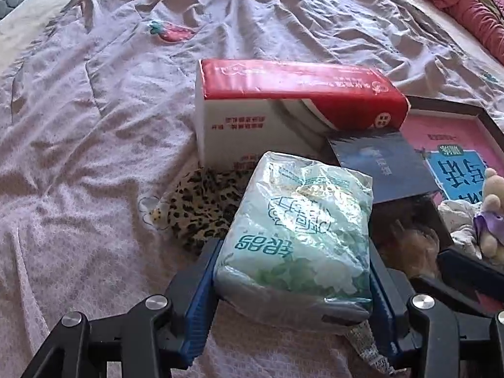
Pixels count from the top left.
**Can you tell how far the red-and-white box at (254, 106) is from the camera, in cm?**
20.5

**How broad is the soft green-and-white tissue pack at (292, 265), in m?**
0.049

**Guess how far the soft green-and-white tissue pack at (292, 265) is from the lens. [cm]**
9.1

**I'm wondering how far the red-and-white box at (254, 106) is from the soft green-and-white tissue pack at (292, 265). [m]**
0.138

